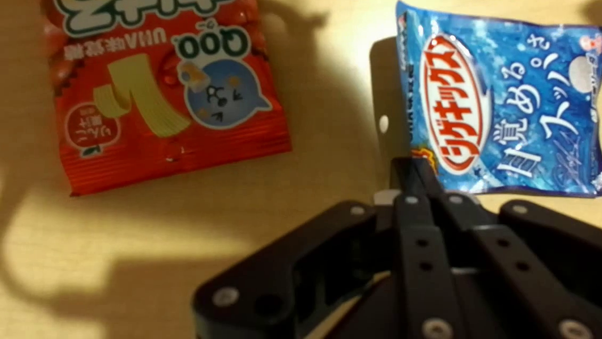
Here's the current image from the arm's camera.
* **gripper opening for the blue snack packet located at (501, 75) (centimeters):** 9.1
